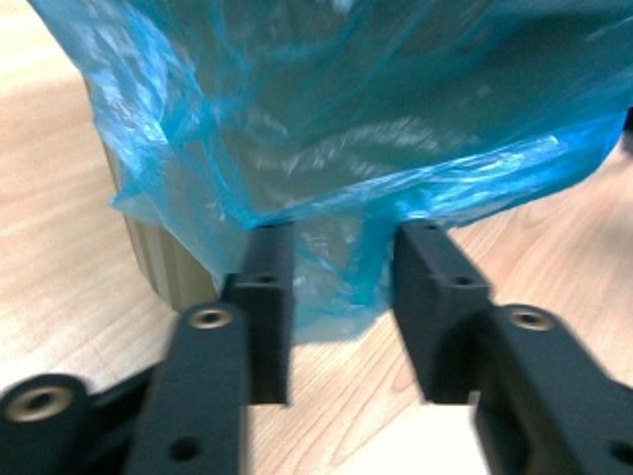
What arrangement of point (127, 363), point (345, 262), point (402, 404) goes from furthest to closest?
point (402, 404), point (127, 363), point (345, 262)

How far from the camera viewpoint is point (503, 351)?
0.214ft

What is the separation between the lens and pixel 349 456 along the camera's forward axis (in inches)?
7.76

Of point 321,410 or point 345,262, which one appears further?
point 321,410

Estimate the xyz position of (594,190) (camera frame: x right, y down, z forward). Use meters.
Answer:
(0.248, -0.041, 0.387)

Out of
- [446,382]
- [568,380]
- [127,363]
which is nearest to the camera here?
[568,380]

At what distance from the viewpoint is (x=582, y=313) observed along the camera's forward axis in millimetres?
290

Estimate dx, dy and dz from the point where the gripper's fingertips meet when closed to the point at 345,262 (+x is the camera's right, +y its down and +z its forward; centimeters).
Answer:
(0.1, -0.1, -0.7)

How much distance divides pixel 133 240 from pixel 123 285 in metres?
0.03

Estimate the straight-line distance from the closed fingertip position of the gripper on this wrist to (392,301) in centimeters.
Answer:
1.7

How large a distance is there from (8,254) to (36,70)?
0.552 feet

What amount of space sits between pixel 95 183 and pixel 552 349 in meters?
0.26

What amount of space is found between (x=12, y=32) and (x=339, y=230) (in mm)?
372

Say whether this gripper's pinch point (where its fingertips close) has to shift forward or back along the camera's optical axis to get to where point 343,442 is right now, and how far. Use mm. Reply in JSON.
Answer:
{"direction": "forward", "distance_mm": 86}

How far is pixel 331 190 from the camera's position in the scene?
0.318 feet

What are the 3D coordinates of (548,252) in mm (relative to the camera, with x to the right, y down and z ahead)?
(172, 11, 321)

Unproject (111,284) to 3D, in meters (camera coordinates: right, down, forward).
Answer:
(-0.107, 0.024, 0.220)

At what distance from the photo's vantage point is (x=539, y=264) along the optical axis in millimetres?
310

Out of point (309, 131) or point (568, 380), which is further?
point (309, 131)

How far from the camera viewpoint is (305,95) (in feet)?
0.28

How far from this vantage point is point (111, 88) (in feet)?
0.35

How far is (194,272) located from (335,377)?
0.302 ft

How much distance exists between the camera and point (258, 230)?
0.321 ft

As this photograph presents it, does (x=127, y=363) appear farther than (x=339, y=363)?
No

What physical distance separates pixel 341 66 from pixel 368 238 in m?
0.04

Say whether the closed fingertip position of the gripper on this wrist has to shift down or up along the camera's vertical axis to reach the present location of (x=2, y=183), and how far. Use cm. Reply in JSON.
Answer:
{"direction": "up", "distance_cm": 3.9}

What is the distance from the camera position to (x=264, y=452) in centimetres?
18.9
